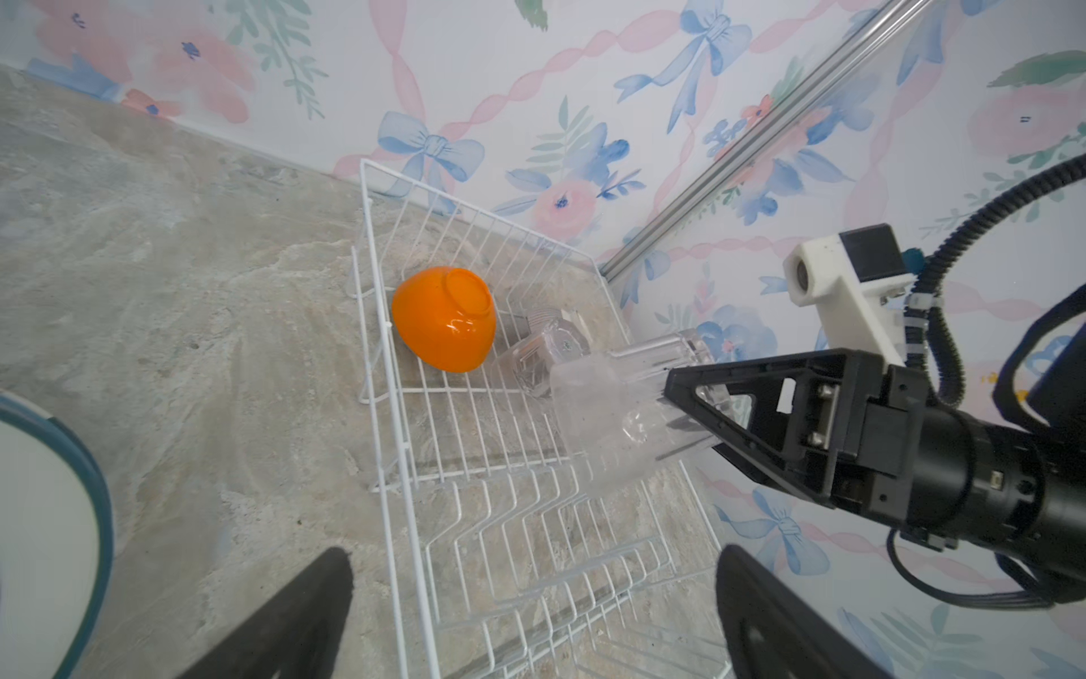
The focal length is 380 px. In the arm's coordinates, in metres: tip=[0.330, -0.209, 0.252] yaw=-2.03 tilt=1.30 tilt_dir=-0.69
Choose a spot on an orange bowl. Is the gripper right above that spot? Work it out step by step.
Orange bowl: pixel (443, 317)
Where the gripper would land: (287, 668)
Gap right in the picture ~ 0.023 m
Gap up in the picture ~ 0.242 m
Picture right, in the arm's axes = (cos(yaw), sin(yaw)) = (cos(-2.03), sin(-2.03)) = (-0.443, -0.896)
Picture up, in the arm's axes = (-sin(yaw), cos(yaw)) = (0.896, -0.443)
Move = gap right * picture right + gap up * picture up = 0.023 * (-0.443, -0.896) + 0.242 * (0.896, -0.443) = (0.207, -0.128) m
New position = tip + move = (0.330, -0.209) + (0.207, -0.128) = (0.537, -0.337) m
Distance to move = sqrt(0.207**2 + (-0.128)**2) = 0.243 m
Lined up (within 0.02 m)? 0.243 >= 0.02, so no
